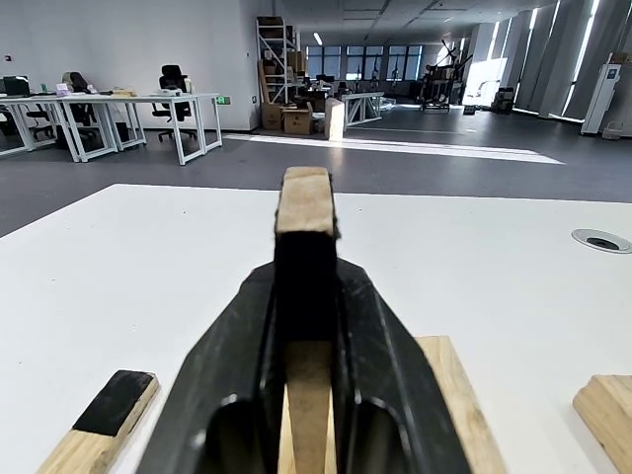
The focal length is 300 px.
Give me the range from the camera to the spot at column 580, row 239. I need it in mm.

321

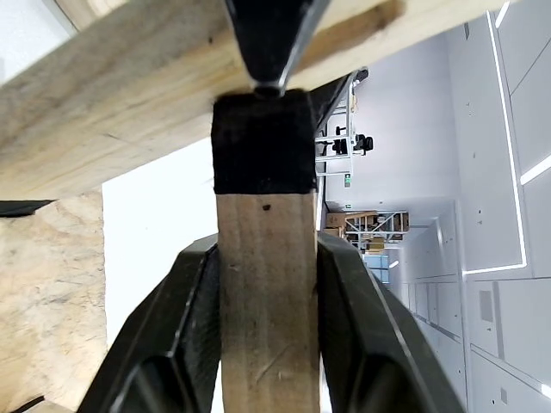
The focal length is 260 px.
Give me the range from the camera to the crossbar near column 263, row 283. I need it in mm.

75

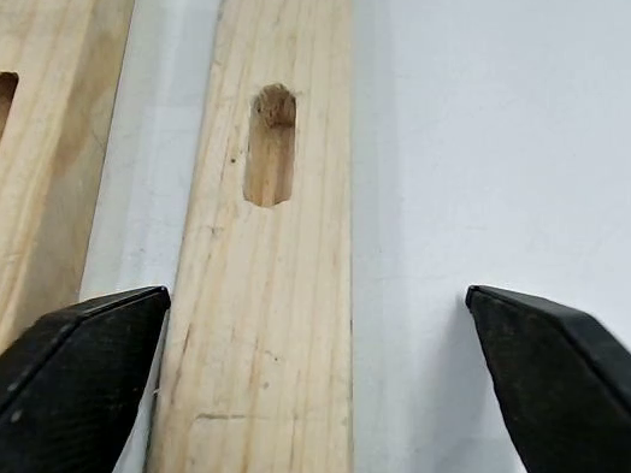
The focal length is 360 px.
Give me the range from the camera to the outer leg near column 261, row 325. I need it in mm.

75

